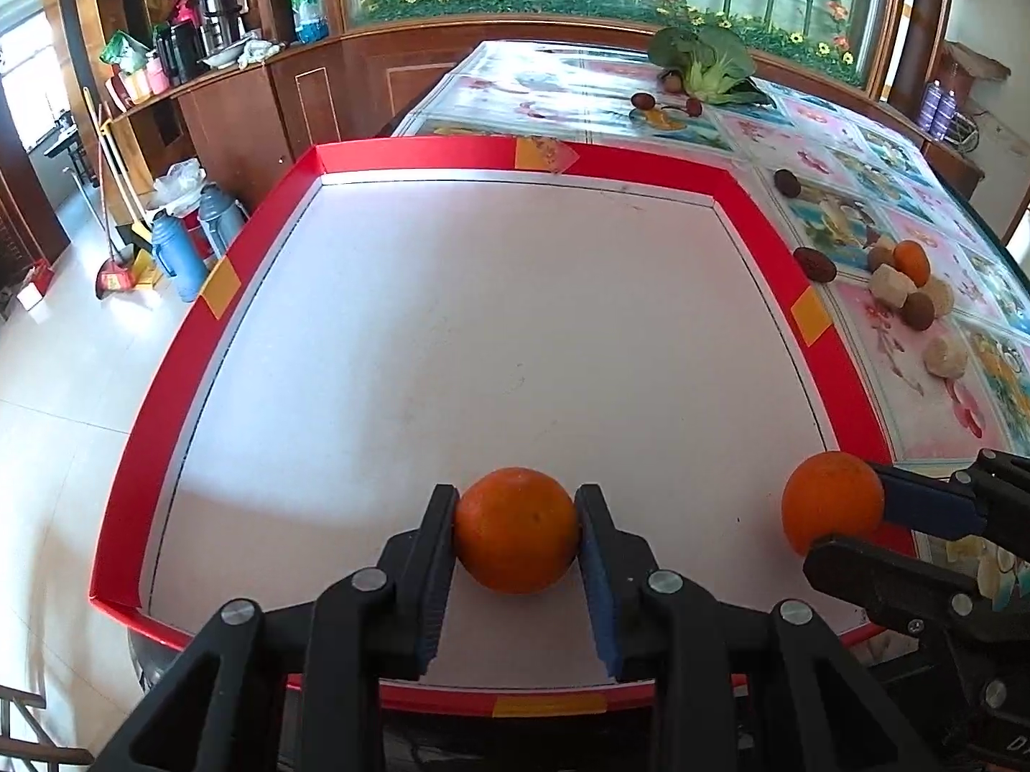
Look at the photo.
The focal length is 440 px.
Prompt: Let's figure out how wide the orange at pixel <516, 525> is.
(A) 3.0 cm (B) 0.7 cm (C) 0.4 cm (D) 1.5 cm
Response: A

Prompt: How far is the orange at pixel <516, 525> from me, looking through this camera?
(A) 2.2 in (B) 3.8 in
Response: B

